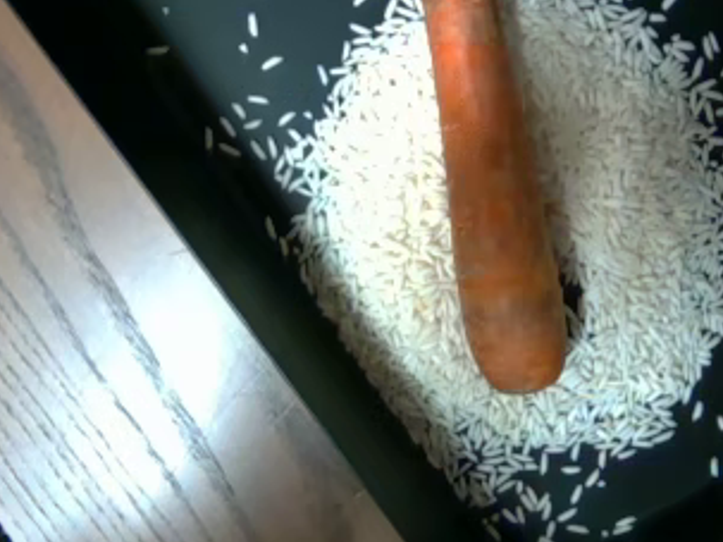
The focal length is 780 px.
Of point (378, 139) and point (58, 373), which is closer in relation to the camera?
point (378, 139)

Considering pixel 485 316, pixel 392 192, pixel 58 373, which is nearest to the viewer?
pixel 485 316

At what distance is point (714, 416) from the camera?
235mm

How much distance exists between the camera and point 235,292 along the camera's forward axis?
21.3 cm

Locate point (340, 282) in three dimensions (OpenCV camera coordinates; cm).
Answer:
(-0.6, 0.4, 23.8)

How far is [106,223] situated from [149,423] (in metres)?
0.07

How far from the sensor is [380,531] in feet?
0.84

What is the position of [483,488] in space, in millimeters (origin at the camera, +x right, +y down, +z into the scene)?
(39, 70, 246)

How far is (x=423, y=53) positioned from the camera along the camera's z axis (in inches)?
8.81

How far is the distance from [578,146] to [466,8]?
0.05 m

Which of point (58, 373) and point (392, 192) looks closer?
point (392, 192)

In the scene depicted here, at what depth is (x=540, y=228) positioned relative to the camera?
21.0 cm

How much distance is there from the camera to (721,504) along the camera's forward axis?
0.770 ft

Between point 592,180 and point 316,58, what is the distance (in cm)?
8.8

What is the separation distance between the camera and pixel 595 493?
0.24 metres

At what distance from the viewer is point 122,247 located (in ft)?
0.82

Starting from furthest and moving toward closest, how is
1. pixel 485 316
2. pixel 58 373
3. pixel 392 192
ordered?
pixel 58 373 → pixel 392 192 → pixel 485 316

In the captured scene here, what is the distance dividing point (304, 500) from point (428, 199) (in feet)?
0.36

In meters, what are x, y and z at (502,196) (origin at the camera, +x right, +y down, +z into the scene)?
(0.038, -0.020, 0.206)

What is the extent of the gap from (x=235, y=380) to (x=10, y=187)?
94 millimetres

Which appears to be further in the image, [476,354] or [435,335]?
[435,335]

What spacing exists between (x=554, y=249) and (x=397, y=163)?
0.174 ft

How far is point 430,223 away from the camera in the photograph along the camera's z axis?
0.23 metres
